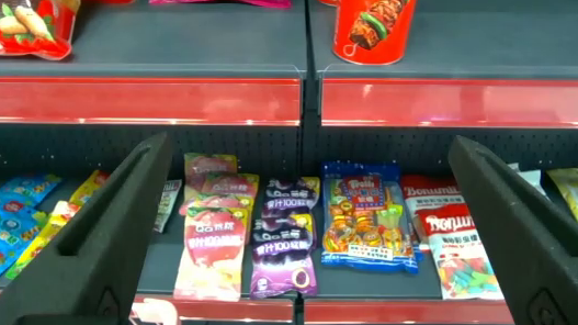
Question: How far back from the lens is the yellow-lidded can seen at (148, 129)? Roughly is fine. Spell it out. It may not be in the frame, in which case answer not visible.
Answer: not visible

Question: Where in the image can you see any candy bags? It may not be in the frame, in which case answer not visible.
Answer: (286, 250)

